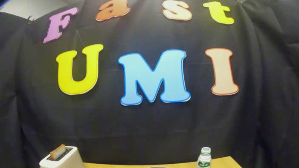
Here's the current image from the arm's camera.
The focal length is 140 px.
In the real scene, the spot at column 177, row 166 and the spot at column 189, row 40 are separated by 31 inches, point to point.
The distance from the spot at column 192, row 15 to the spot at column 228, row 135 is 34 inches.
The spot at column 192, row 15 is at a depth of 30 inches.
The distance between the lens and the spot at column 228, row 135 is 25 inches.
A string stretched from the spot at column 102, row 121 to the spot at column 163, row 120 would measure 13 inches.
